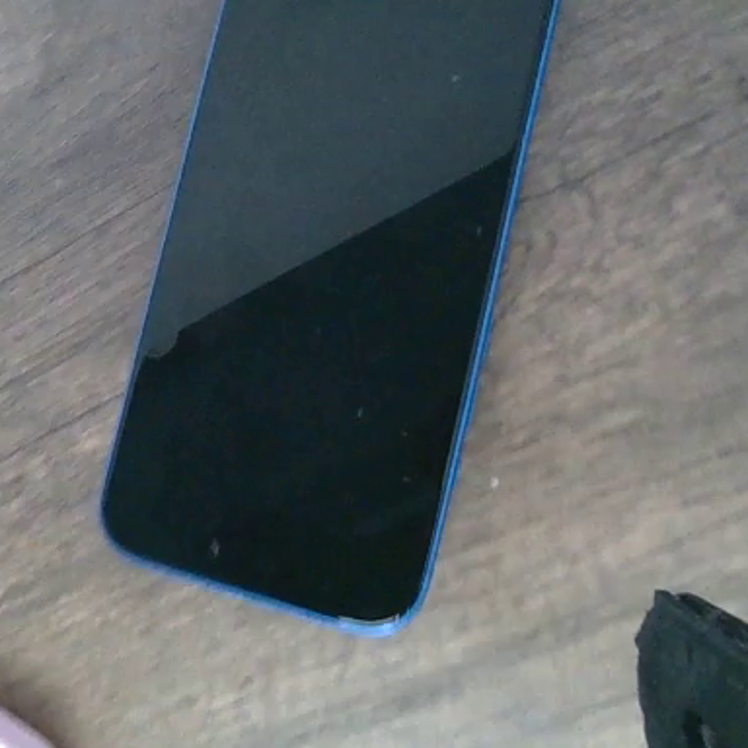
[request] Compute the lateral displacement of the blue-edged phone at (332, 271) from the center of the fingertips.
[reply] Right: 10 mm
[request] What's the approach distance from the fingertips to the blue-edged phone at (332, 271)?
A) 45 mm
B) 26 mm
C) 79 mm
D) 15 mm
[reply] C) 79 mm
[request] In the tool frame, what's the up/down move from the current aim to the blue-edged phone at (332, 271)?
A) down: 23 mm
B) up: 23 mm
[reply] B) up: 23 mm
